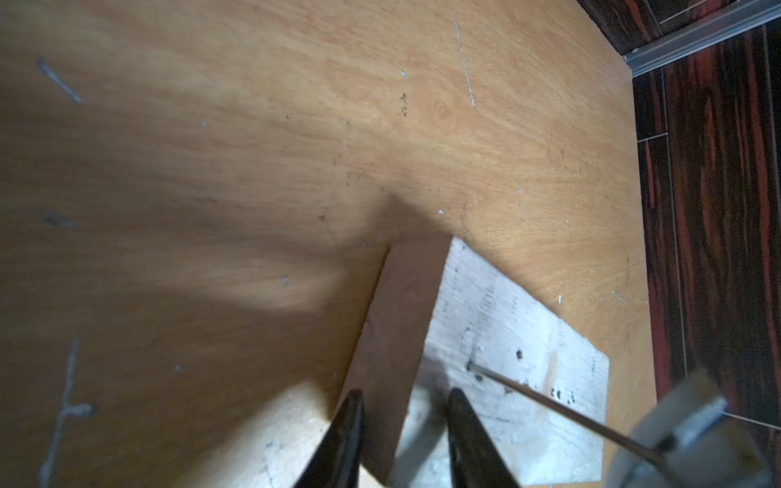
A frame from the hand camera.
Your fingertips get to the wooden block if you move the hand 0.8 in right, 0.8 in up and 0.7 in forward.
